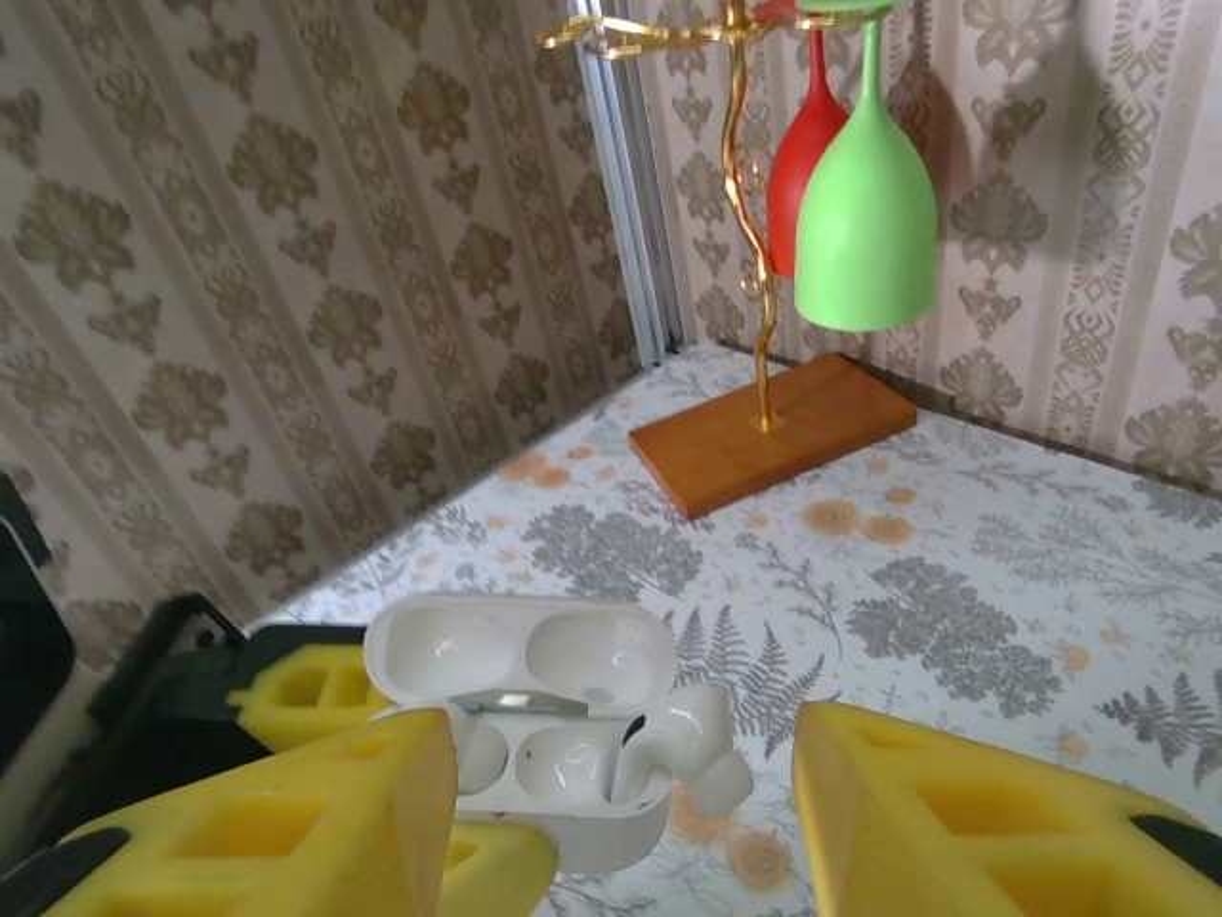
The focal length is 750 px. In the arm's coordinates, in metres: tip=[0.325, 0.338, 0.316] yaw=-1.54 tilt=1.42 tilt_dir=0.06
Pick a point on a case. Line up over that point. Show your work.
Case: pixel (554, 812)
Going straight down, the gripper lands: below the picture
Gap right in the picture ≈ -0.020 m
Gap up in the picture ≈ 0.017 m
Picture right, in the arm's axes = (cos(yaw), sin(yaw)) = (cos(-1.54), sin(-1.54)) = (0.031, -1.000)
Picture up, in the arm's axes = (-sin(yaw), cos(yaw)) = (1.000, 0.031)
Move = gap right × picture right + gap up × picture up = -0.020 × (0.031, -1.000) + 0.017 × (1.000, 0.031) = (0.016, 0.021) m
Goal = tip + move = (0.325, 0.338) + (0.016, 0.021) = (0.341, 0.359) m
Length of the move = √(0.016² + 0.021²) = 0.026 m
Lined up to begin with (within 0.02 m)? 0.026 ≥ 0.02, so no
